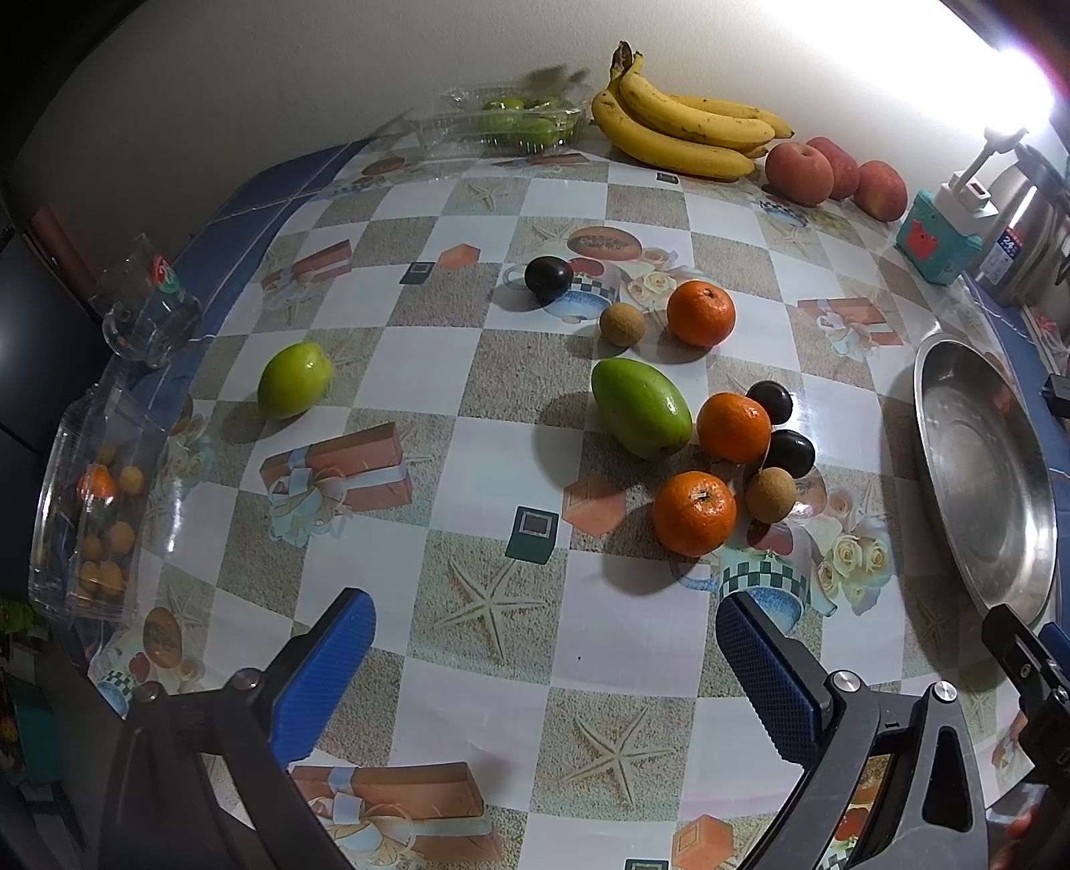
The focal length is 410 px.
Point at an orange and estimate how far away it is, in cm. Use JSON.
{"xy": [693, 502], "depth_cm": 15.8}
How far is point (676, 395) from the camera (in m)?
0.176
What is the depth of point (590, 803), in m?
0.137
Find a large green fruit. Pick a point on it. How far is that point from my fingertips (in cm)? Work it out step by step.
Where the fingertips would meet: pixel (540, 578), depth ≈ 13.1 cm
Large green fruit: pixel (640, 406), depth ≈ 17.3 cm
Ahead = object depth − fingertip depth = 17.3 − 13.1 = 4.2 cm
Right of the fingertips ≈ 4.3 cm
Down from the fingertips ≈ -6.3 cm
Straight-line distance = √(ahead² + right² + down²) = √(4.2² + 4.3² + (-6.3)²) = 8.7 cm
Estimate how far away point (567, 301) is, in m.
0.241
